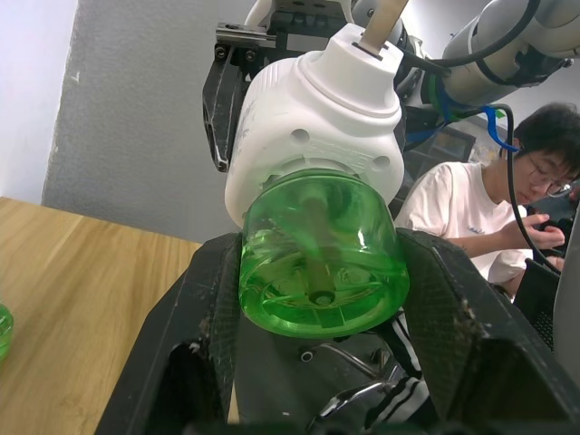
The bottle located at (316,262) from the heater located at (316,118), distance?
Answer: roughly 3.9 cm
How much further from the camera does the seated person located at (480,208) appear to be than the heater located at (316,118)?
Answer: Close to 88.8 cm.
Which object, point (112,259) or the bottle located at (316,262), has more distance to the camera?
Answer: That's point (112,259).
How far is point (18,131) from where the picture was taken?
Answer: Maybe 44.5 cm.
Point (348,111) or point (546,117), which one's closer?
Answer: It looks like point (348,111) is nearer.
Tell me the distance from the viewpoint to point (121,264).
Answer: Point (121,264) sits about 42.0 cm away.
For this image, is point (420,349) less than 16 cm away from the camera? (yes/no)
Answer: Yes.
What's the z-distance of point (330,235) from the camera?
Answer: Point (330,235) sits about 8.1 cm away.
